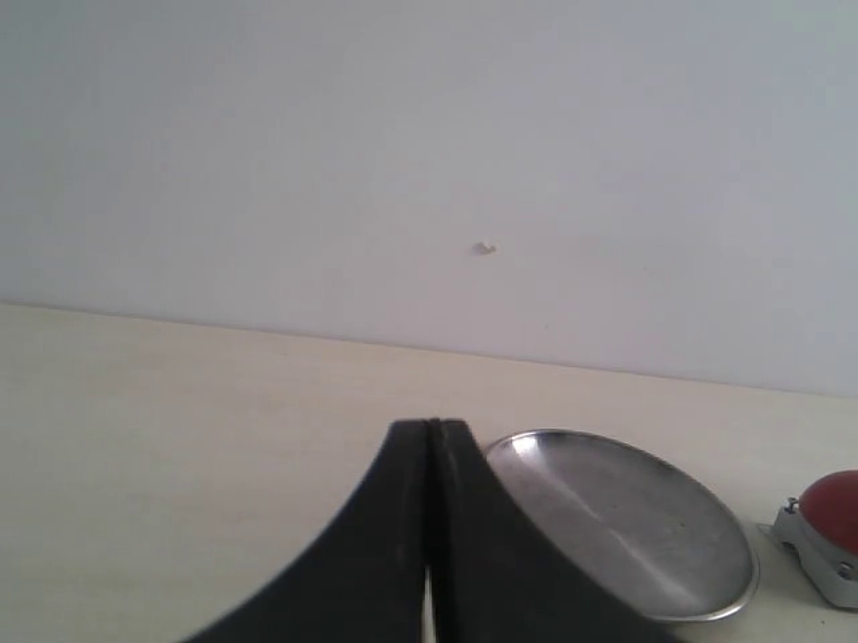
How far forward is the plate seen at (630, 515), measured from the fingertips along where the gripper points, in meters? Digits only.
0.307

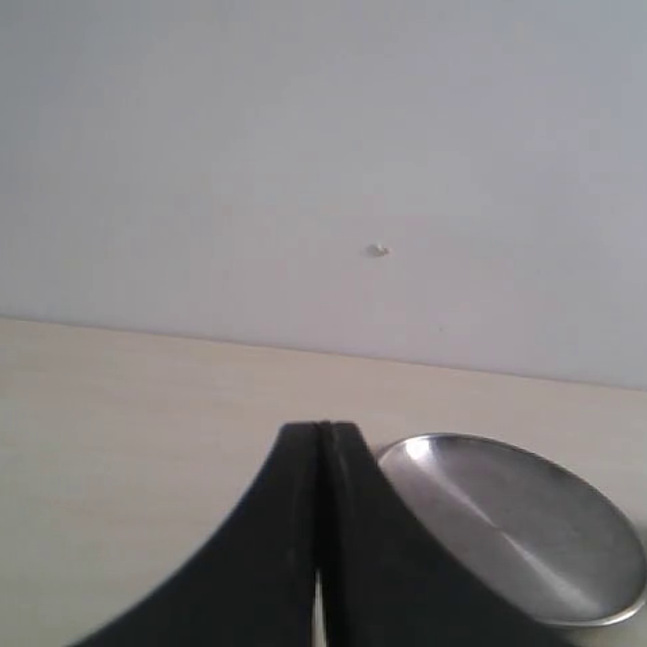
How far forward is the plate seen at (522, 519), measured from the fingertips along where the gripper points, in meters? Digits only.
0.305

